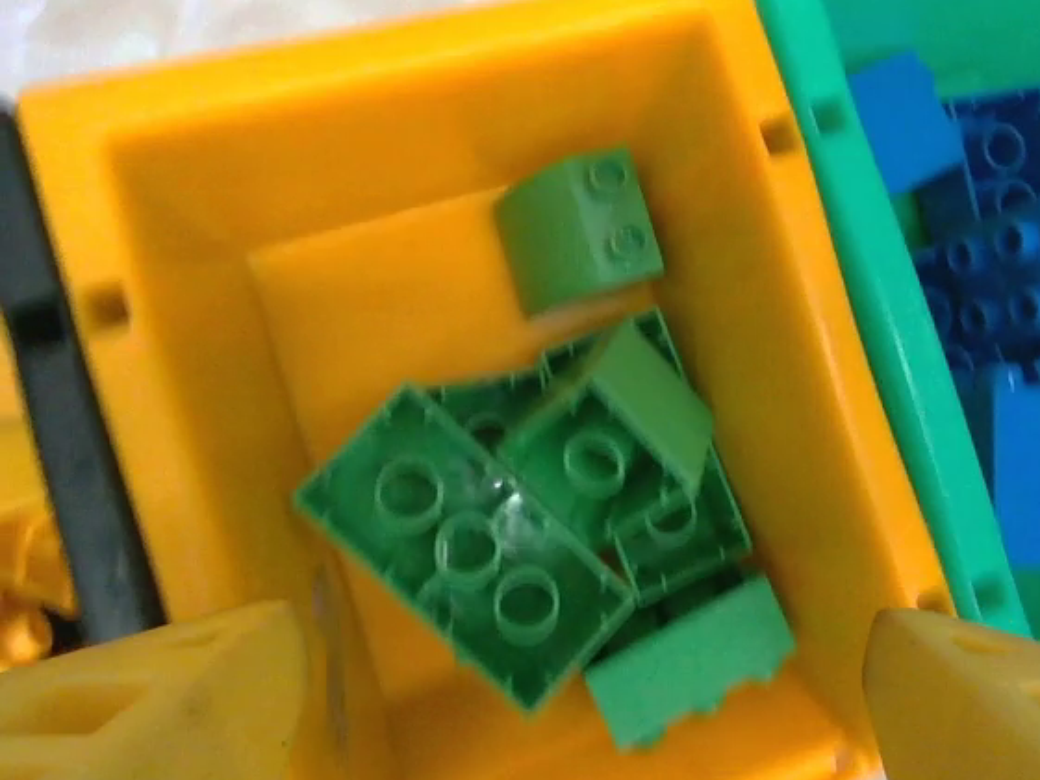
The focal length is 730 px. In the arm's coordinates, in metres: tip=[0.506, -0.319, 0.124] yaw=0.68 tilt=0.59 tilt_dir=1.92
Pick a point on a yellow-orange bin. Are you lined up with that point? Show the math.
Yellow-orange bin: pixel (427, 93)
Going straight down, the gripper lands at: (531, 576)
Error right in the image: about -0.023 m
Error up in the image: about 0.085 m
Image right, in the arm's axes = (cos(yaw), sin(yaw)) = (cos(0.68), sin(0.68)) = (0.778, 0.629)
Image up, in the arm's axes = (-sin(yaw), cos(yaw)) = (-0.629, 0.778)
Move = error right * image right + error up * image up = -0.023 * (0.778, 0.629) + 0.085 * (-0.629, 0.778) = (-0.071, 0.052) m
Target = tip + move = (0.506, -0.319) + (-0.071, 0.052) = (0.435, -0.267) m
Distance to move = sqrt((-0.071)^2 + 0.052^2) = 0.088 m
Lined up (within 0.02 m)? 0.088 >= 0.02, so no
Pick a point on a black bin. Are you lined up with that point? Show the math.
Black bin: pixel (84, 503)
Going straight down, the gripper lands at: (531, 576)
Error right in the image: about -0.070 m
Error up in the image: about 0.017 m
Image right, in the arm's axes = (cos(yaw), sin(yaw)) = (cos(0.68), sin(0.68)) = (0.778, 0.629)
Image up, in the arm's axes = (-sin(yaw), cos(yaw)) = (-0.629, 0.778)
Move = error right * image right + error up * image up = -0.070 * (0.778, 0.629) + 0.017 * (-0.629, 0.778) = (-0.065, -0.031) m
Target = tip + move = (0.506, -0.319) + (-0.065, -0.031) = (0.441, -0.350) m
Distance to move = sqrt((-0.065)^2 + (-0.031)^2) = 0.072 m
Lined up (within 0.02 m)? 0.072 >= 0.02, so no
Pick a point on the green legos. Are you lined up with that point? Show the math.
Green legos: pixel (464, 554)
Going straight down, the gripper lands at: (531, 576)
Error right in the image: about -0.013 m
Error up in the image: about 0.004 m
Image right, in the arm's axes = (cos(yaw), sin(yaw)) = (cos(0.68), sin(0.68)) = (0.778, 0.629)
Image up, in the arm's axes = (-sin(yaw), cos(yaw)) = (-0.629, 0.778)
Move = error right * image right + error up * image up = -0.013 * (0.778, 0.629) + 0.004 * (-0.629, 0.778) = (-0.013, -0.005) m
Target = tip + move = (0.506, -0.319) + (-0.013, -0.005) = (0.493, -0.324) m
Distance to move = sqrt((-0.013)^2 + (-0.005)^2) = 0.014 m
Lined up (within 0.02 m)? 0.014 < 0.02, so yes
